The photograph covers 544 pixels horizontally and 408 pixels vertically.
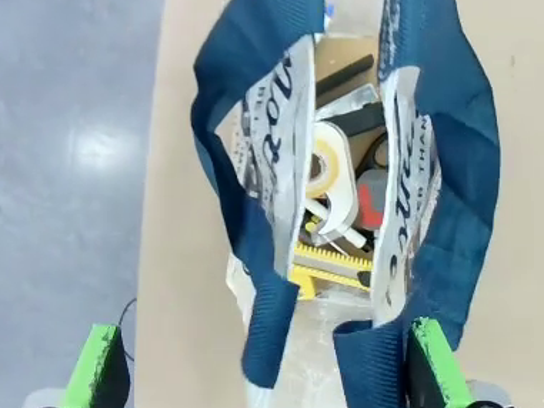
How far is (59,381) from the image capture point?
150.0 cm

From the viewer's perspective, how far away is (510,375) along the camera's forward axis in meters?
0.44

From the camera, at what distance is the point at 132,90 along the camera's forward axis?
1374mm

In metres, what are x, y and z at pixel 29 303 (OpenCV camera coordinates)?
(-0.763, 0.310, 1.487)

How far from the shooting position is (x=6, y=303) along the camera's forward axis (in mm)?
1500

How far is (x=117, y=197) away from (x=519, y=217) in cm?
118.3

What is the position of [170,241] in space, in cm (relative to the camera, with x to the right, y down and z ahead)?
(-9.2, 3.4, 46.2)

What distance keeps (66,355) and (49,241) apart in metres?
0.36

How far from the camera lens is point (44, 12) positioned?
1385mm

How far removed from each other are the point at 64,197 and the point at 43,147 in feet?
0.54

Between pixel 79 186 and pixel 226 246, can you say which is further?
pixel 79 186

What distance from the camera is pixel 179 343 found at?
474 mm

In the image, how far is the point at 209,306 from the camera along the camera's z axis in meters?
0.47

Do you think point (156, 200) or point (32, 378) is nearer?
point (156, 200)

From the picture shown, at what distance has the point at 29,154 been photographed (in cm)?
143.9

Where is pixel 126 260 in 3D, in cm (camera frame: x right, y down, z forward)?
(-41.3, 15.9, 142.3)

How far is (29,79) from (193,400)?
4.181 ft

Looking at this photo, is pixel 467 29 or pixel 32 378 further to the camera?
pixel 32 378

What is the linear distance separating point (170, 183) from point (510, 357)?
0.35 meters

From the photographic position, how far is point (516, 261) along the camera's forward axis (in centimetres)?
42.6

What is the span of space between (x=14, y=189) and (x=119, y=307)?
19.22 inches
